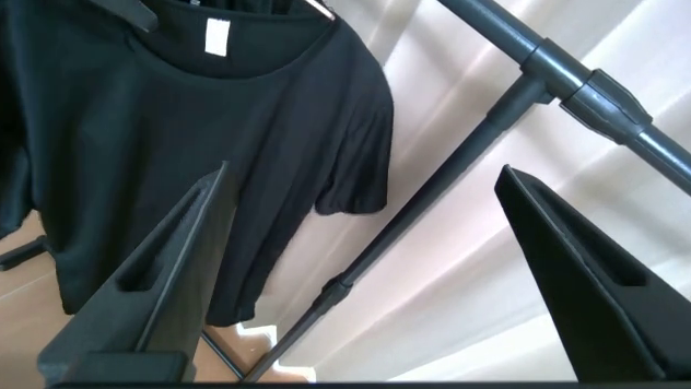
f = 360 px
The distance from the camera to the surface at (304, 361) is 1255 mm.
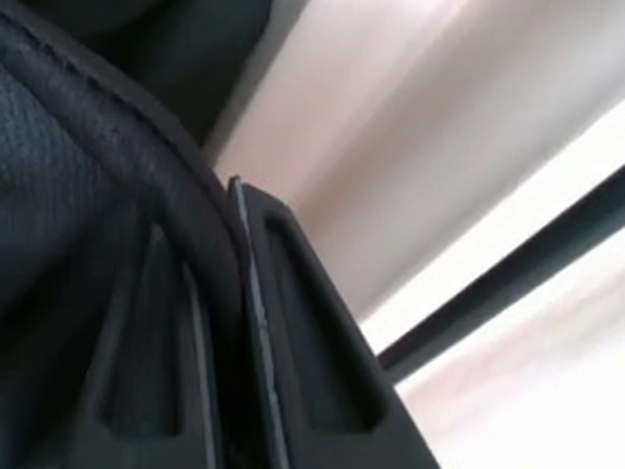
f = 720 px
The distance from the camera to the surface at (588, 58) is 503 mm.
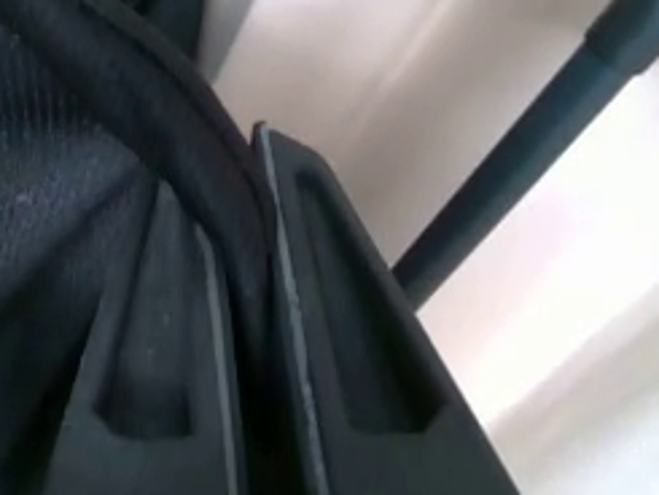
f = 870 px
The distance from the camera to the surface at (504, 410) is 682 mm.
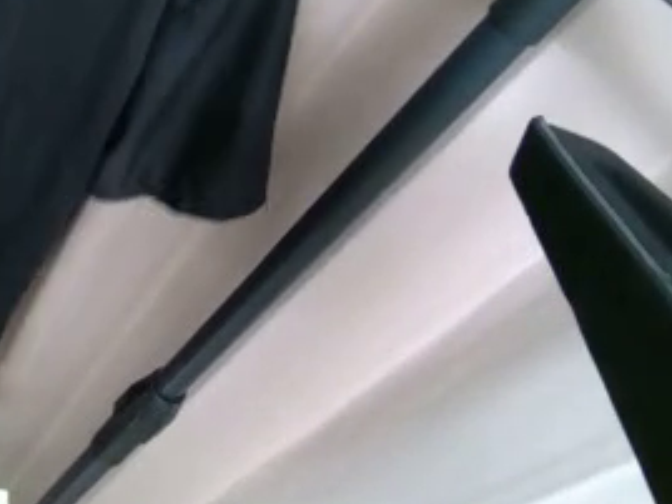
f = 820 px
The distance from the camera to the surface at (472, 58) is 310 mm.
